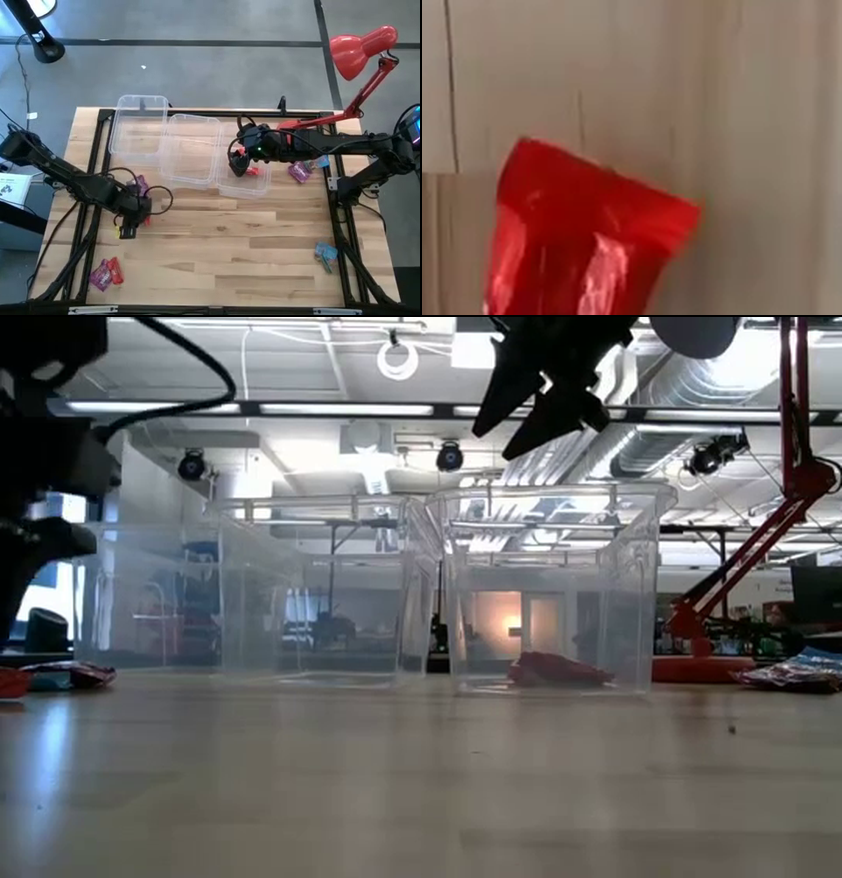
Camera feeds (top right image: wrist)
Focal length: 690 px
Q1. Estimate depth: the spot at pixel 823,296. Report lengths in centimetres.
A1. 15.1 centimetres

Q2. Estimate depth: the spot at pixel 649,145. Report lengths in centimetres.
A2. 14.3 centimetres

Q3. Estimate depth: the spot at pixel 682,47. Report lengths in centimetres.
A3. 14.3 centimetres

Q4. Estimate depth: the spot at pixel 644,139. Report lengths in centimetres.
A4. 14.2 centimetres

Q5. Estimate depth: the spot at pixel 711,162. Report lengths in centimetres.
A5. 14.5 centimetres

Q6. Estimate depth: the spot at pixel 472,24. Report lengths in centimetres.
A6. 13.5 centimetres

